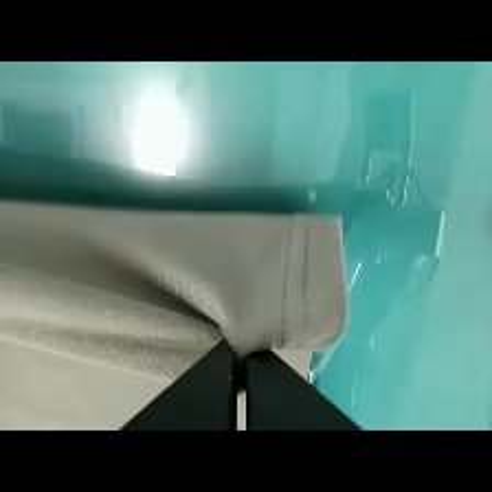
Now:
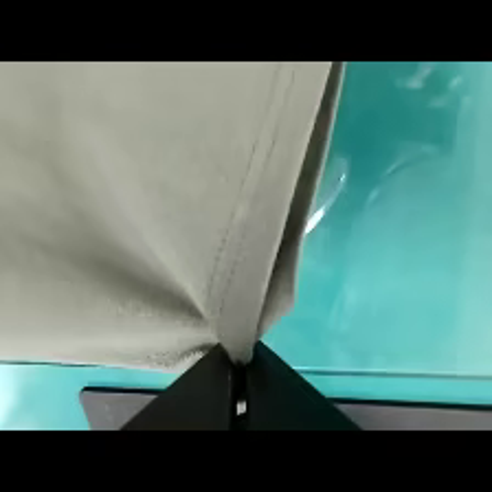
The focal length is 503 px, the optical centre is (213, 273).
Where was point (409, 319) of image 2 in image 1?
out of view
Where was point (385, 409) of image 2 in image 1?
out of view
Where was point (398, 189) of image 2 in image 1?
out of view
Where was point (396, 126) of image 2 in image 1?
out of view
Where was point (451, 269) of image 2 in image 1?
out of view
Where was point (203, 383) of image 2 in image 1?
on the gripper
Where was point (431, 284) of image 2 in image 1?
out of view
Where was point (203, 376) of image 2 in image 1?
on the gripper
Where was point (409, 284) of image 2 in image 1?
out of view
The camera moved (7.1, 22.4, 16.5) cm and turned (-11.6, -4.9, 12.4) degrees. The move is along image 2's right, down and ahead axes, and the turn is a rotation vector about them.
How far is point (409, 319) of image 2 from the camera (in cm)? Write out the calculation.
In image 1: out of view, so can't triangulate
Estimated depth: about 27.6 cm
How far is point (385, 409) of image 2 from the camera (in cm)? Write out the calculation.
In image 1: out of view, so can't triangulate
Estimated depth: about 31.1 cm
